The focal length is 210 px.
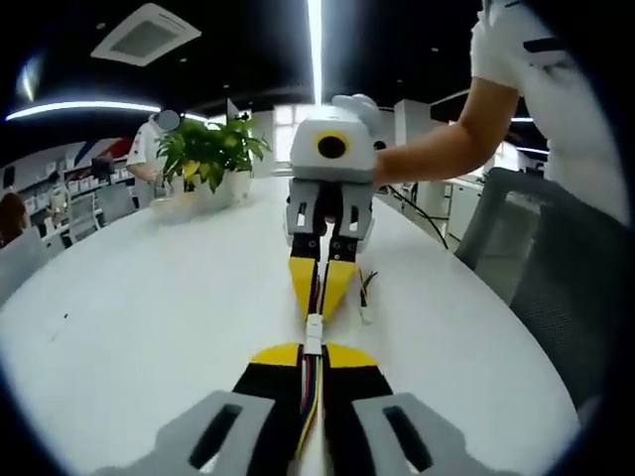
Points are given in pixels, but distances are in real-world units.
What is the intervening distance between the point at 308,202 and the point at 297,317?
0.349 feet

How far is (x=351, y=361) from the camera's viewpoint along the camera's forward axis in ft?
0.297

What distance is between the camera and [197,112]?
4005mm

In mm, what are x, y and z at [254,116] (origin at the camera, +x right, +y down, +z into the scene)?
(-1669, -3618, 4817)

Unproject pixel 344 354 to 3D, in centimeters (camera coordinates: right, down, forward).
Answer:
(1.5, 5.5, 9.7)

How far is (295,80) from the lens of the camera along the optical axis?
3.357m

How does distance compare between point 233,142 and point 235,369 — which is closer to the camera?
point 235,369

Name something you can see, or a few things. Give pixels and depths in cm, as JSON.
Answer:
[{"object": "white JST connector", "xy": [314, 331], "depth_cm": 13.2}, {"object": "potted plant", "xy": [205, 151], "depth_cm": 50.3}]

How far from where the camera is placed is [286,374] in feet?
0.260

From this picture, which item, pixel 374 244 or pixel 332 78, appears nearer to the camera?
pixel 374 244

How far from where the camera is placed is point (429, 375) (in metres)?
0.115

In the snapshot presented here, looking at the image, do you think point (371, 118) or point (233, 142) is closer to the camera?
point (371, 118)

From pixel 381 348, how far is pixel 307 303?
0.230ft

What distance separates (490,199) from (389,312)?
25.1 centimetres

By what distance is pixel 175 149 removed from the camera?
0.478m

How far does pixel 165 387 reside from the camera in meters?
0.099

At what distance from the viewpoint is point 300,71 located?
9.797 feet

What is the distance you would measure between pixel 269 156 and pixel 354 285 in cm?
569.0
